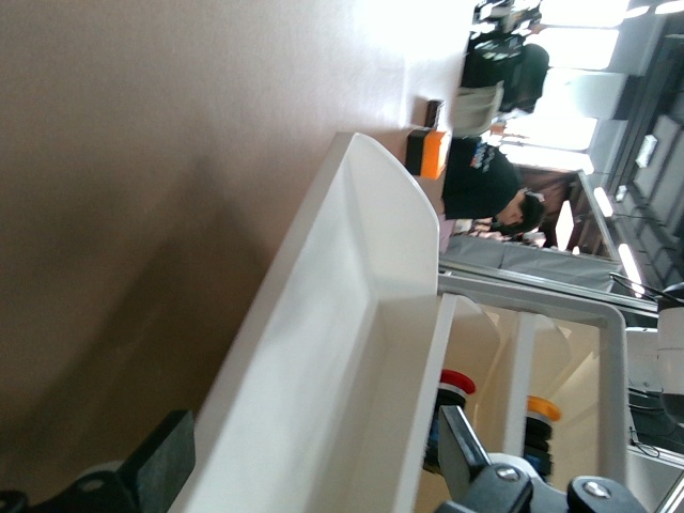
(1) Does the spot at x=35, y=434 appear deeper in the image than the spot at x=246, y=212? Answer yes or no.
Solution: no
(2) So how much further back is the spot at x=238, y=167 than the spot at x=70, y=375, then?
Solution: about 9.5 centimetres
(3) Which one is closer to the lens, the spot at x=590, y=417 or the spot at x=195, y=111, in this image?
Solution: the spot at x=195, y=111
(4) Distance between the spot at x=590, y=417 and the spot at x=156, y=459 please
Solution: about 32.8 centimetres
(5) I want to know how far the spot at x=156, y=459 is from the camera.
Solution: about 12.0 centimetres
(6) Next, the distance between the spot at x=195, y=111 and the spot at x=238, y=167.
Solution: about 5.7 centimetres
